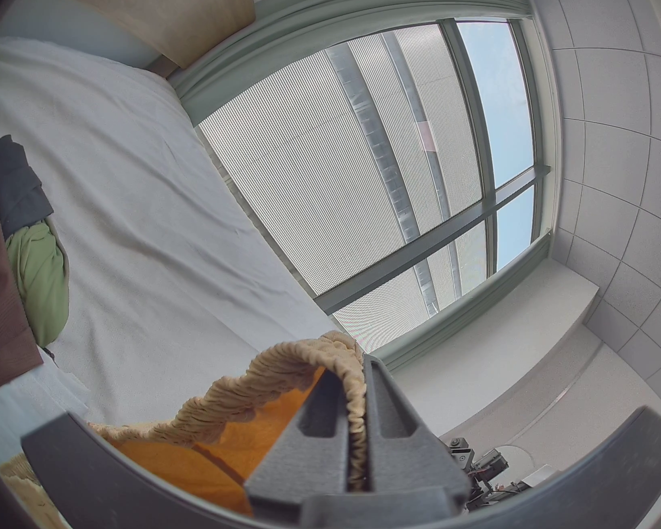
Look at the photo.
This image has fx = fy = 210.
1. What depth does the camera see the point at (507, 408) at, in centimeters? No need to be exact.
The depth is 142 centimeters.
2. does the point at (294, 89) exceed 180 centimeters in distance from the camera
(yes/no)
No
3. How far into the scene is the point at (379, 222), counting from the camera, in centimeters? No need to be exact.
Its depth is about 136 centimeters.
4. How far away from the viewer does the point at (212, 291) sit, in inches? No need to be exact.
Close to 19 inches.
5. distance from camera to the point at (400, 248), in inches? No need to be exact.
Roughly 60 inches.
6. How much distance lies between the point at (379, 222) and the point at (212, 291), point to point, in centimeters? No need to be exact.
It comes to 113 centimeters.
